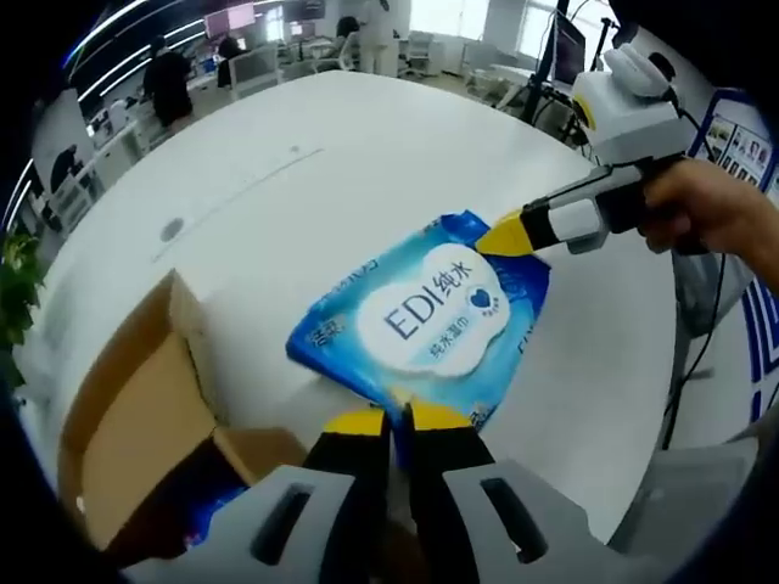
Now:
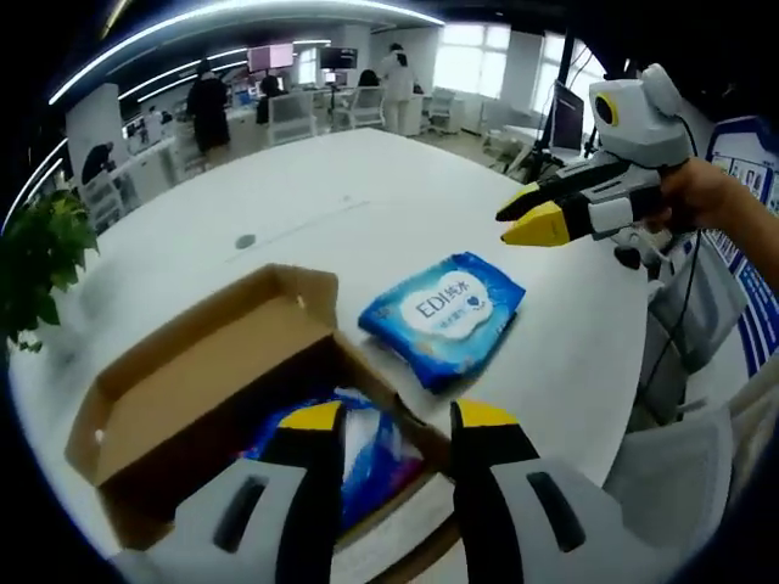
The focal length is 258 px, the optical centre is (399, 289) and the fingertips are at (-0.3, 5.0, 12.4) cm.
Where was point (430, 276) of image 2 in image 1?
[406, 256]
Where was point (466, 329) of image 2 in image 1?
[475, 353]
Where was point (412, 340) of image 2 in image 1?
[378, 385]
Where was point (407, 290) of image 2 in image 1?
[366, 285]
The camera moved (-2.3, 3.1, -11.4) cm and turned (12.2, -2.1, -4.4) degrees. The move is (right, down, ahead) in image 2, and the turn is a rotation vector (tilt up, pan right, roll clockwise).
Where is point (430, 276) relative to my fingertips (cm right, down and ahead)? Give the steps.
In image 1: (406, 256)
Lens distortion: small
With the camera's turn undone = (406, 256) rotated by (-12.2, 2.1, 4.4) degrees = (416, 312)
Shift in y = 312 − 276 = 36 px
Pixels from centre = 312 − 289 = 23 px
Depth = (focal length × move down − pixels from centre × move ahead) / shift = (258 × 3.1 − 23 × (-11.4)) / 36 = (799.8 − (-262.2)) / 36 = 1062 / 36 = 29.5 cm
Right of the camera = (x − centre x) × depth / focal length = (430 − 399) × 29.5 / 258 = 3.5 cm
Down from the camera = (y − centre y) × depth / focal length = (276 − 289) × 29.5 / 258 = -1.5 cm
Offset = (right, down, depth) − fingertips = (3.5, -1.5, 29.5) − (-0.3, 5.0, 12.4) = (3.8, -6.5, 17.1) cm
Between the fingers? no
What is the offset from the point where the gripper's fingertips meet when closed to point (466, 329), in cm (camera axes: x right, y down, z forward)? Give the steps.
In image 1: (475, 353)
Lens distortion: small
With the camera's turn undone = (475, 353) rotated by (-12.2, 2.1, 4.4) degrees = (484, 424)
Shift in y = 424 − 329 = 95 px
Pixels from centre = 424 − 289 = 135 px
Depth = (focal length × move down − pixels from centre × move ahead) / shift = (258 × 3.1 − 135 × (-11.4)) / 95 = (799.8 − (-1539)) / 95 = 2338.8 / 95 = 24.6 cm
Right of the camera ≈ 6.6 cm
Down from the camera ≈ 3.9 cm
Offset = (right, down, depth) − fingertips = (6.6, 3.9, 24.6) − (-0.3, 5.0, 12.4) = (6.9, -1.1, 12.2) cm
Between the fingers? no
